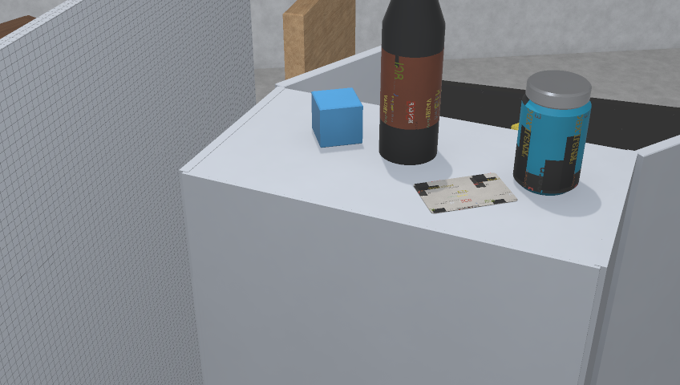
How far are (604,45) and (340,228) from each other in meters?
4.088

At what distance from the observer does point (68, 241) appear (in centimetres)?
120.5

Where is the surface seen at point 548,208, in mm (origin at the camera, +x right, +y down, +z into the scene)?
(192, 14, 785)

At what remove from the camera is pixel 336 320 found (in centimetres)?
85.5

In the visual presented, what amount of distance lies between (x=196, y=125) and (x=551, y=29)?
3.283 m

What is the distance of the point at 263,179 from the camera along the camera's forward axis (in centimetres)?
83.1

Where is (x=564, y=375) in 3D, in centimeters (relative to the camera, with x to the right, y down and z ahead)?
(20.3, 16.6, 77.4)

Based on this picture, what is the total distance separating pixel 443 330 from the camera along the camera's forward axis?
2.641 feet

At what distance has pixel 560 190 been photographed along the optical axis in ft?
2.608

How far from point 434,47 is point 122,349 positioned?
858 millimetres

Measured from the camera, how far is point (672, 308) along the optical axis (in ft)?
3.439

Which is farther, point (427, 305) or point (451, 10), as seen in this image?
point (451, 10)

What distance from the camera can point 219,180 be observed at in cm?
83.0

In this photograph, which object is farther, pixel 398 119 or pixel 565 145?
pixel 398 119

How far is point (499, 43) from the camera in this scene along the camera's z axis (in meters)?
4.467

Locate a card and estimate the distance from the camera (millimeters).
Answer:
(464, 192), 807 millimeters

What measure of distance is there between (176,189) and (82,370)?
14.65 inches

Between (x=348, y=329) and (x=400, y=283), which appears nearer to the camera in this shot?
(x=400, y=283)
